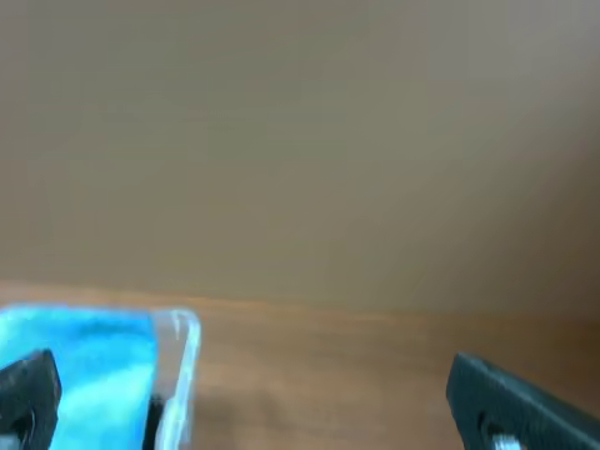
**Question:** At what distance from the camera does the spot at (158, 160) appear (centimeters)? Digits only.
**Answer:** 57.3

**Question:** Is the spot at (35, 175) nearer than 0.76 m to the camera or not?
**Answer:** Yes

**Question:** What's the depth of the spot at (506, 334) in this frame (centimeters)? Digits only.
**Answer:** 65.8

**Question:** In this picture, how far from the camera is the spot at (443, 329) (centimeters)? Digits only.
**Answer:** 66.3

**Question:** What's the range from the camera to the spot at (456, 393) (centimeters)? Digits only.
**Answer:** 9.7

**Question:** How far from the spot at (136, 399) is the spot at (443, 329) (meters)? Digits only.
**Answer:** 0.476

